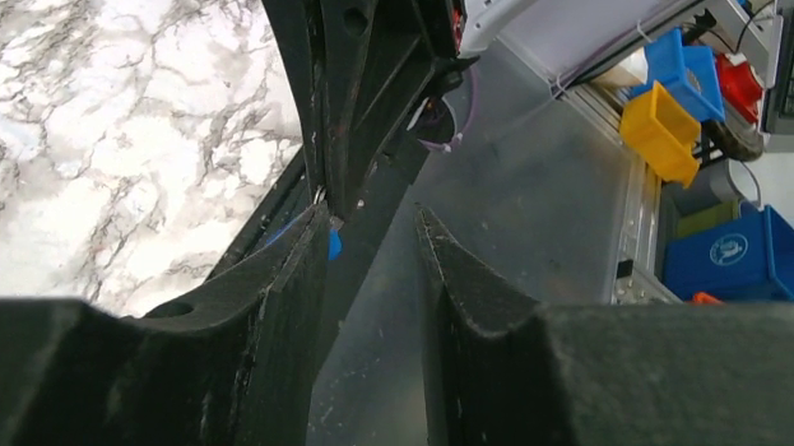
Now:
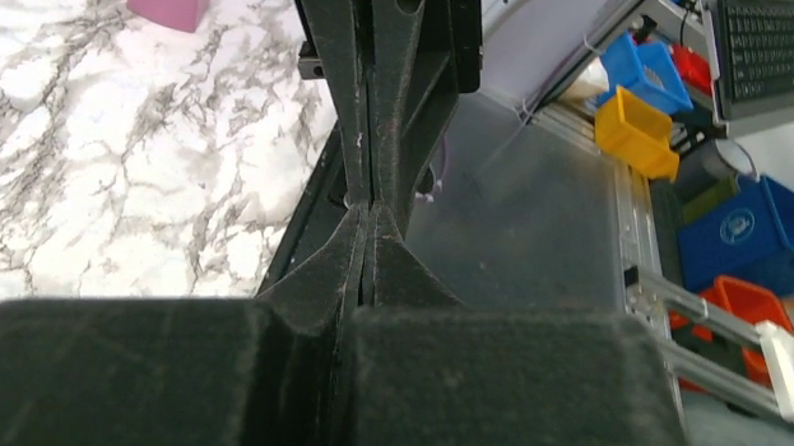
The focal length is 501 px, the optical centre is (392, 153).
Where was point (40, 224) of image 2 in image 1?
[62, 85]
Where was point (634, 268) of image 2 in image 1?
[629, 261]
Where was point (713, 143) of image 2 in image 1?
[726, 164]
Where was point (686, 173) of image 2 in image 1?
[694, 186]
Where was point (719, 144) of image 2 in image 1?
[731, 166]
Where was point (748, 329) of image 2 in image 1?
hidden
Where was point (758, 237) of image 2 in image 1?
[747, 264]
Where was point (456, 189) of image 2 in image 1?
[474, 146]
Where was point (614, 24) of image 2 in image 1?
[674, 14]
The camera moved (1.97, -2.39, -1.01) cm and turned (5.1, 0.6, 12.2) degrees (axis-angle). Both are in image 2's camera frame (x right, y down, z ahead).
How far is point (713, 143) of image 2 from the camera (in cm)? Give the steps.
Same point in image 1: (726, 164)
Lens distortion: small
With the camera's turn undone = (726, 164) rotated by (-5.1, -0.6, -12.2) degrees = (718, 138)
Disparity in x = 718 - 713 = 5 px, too small to triangulate
Depth ≈ 243.2 cm
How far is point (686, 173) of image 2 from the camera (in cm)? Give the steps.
Same point in image 1: (694, 186)
Lens distortion: small
With the camera's turn undone = (694, 186) rotated by (-5.1, -0.6, -12.2) degrees = (693, 166)
Disparity in x = 693 - 686 = 7 px, too small to triangulate
Depth ≈ 254.6 cm
